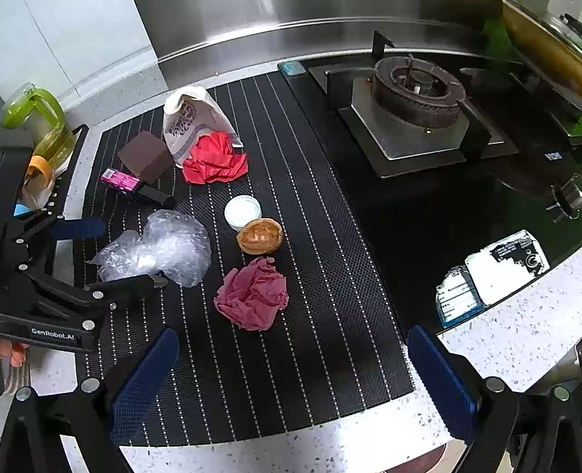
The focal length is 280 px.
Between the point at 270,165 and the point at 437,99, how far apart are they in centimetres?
20.4

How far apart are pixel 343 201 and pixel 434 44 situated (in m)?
0.445

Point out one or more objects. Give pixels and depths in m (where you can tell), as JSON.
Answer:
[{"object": "pink ball", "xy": [252, 292], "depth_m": 0.187}, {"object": "green jug", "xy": [38, 124]}, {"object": "bag", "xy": [165, 250], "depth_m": 0.212}, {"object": "pan", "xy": [561, 61]}, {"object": "gas stove", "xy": [417, 105], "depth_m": 0.257}, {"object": "pink bin", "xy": [407, 466], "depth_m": 0.501}]

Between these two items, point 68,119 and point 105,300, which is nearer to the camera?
point 105,300

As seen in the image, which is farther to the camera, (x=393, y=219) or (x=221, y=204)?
(x=221, y=204)

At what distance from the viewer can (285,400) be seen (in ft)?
0.585

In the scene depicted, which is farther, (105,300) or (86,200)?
(86,200)

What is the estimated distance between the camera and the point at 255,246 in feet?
0.740

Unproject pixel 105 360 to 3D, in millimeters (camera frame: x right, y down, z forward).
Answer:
(-174, 114, 197)

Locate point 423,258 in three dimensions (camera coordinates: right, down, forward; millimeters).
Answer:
(112, 17, 215)

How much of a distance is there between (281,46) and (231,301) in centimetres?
40.2

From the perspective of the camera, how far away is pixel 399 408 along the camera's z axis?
16.7cm

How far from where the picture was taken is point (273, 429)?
16.8 cm

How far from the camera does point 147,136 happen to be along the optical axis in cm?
29.2

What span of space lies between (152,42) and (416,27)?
0.452 meters

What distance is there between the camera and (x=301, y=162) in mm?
277

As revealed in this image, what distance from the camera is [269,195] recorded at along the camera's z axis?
261 mm

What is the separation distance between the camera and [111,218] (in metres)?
0.265
